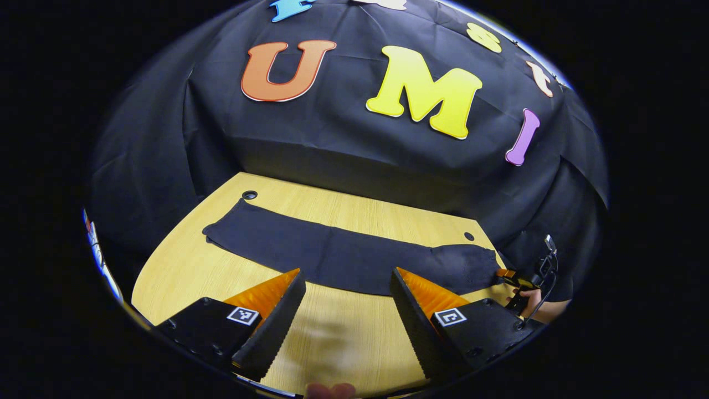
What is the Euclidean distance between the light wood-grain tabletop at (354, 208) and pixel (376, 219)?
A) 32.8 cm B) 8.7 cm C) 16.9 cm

B)

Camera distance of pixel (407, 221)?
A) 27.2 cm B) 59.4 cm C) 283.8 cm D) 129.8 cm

B)

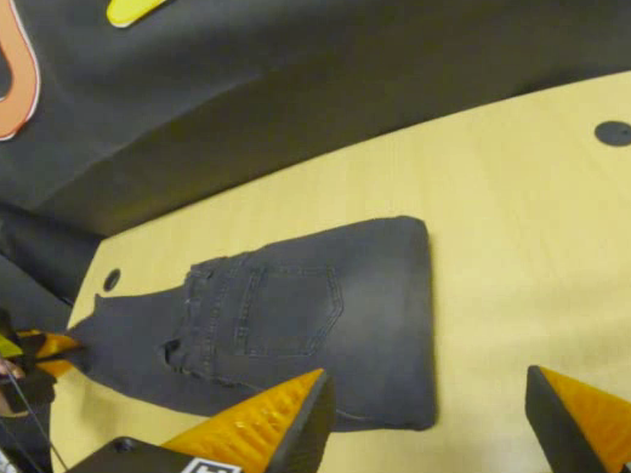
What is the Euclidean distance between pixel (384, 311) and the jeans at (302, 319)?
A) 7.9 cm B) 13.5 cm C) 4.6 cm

A)

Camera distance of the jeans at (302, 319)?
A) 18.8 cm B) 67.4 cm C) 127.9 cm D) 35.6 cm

D)

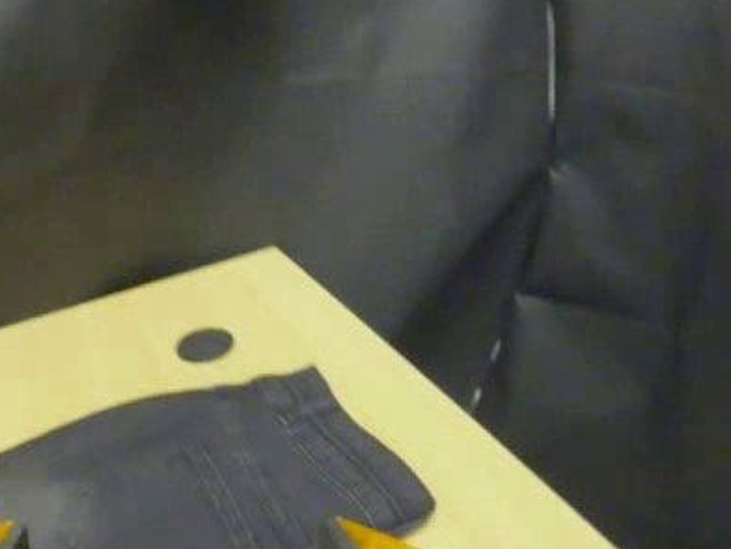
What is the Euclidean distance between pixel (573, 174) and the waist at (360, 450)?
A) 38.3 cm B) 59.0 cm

B)

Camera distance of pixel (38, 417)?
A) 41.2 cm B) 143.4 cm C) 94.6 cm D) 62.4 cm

A)

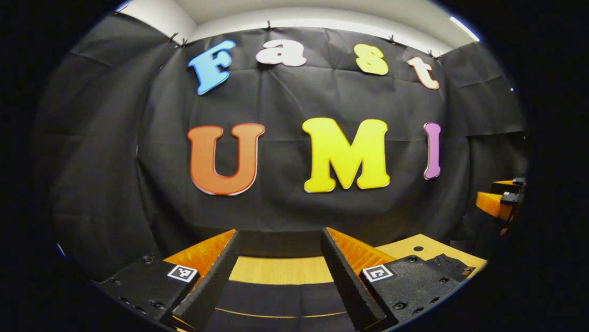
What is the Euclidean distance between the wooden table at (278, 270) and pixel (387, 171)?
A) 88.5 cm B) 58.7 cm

B)

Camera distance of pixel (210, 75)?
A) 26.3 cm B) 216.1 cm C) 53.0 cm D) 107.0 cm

C)

